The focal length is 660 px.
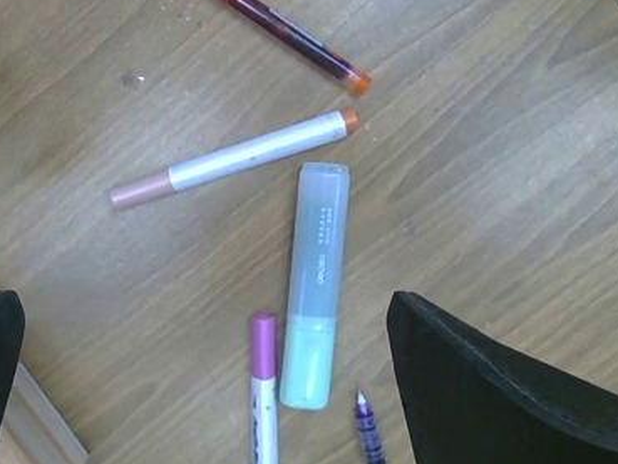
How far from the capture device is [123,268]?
32.0 cm

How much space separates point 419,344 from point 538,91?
233 mm

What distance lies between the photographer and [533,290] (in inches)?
13.27

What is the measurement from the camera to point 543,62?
325mm

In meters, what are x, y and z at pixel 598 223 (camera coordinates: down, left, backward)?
(-0.004, -0.139, -0.336)

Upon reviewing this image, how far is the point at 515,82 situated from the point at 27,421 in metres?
0.280

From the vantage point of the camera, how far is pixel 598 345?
343 millimetres

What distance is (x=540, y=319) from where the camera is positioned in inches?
13.35

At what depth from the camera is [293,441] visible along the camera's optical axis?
1.104 feet

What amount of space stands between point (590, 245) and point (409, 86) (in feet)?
0.387

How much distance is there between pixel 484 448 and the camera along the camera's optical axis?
98 mm

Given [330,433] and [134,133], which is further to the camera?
[330,433]

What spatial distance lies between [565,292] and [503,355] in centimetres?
25.0

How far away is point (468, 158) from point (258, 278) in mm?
117

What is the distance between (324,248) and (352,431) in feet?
0.321

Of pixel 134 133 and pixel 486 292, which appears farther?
pixel 486 292

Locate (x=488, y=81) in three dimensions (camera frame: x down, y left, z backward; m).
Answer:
(-0.072, -0.085, -0.324)

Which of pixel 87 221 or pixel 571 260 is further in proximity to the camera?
pixel 571 260

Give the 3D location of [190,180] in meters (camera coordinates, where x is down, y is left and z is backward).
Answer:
(-0.025, 0.057, -0.310)

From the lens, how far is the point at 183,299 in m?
0.324

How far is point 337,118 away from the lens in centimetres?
31.1
